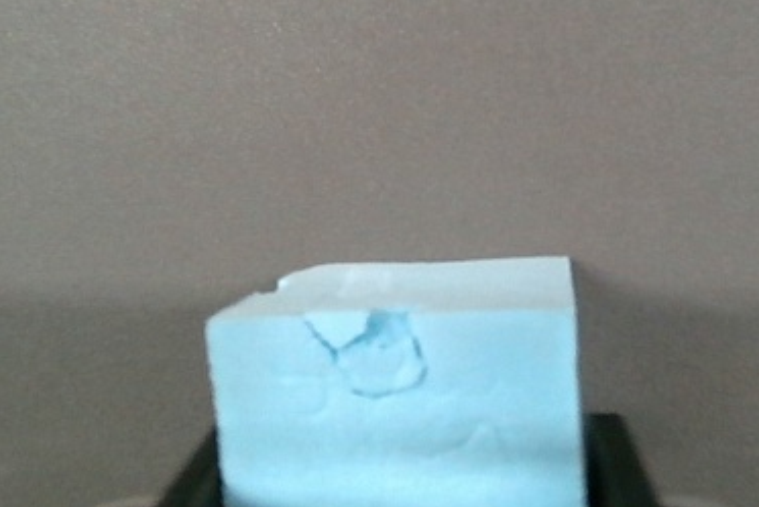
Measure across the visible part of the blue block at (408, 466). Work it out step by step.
True span: about 6.0 cm
Edges: (224, 480), (581, 454)
Span in pixels = sqrt((581 - 224)^2 + (480 - 454)^2) = 358 px
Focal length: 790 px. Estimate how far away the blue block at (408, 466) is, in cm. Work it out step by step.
Distance from the camera = focal length * true span / span in pixels = 790 * 6.0 / 358 = 13.2 cm
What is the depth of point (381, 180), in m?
0.181
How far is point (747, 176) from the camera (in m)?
0.175
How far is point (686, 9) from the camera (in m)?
0.174
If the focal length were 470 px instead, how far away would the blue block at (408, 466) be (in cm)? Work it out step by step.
Distance from the camera = focal length * true span / span in pixels = 470 * 6.0 / 358 = 7.9 cm
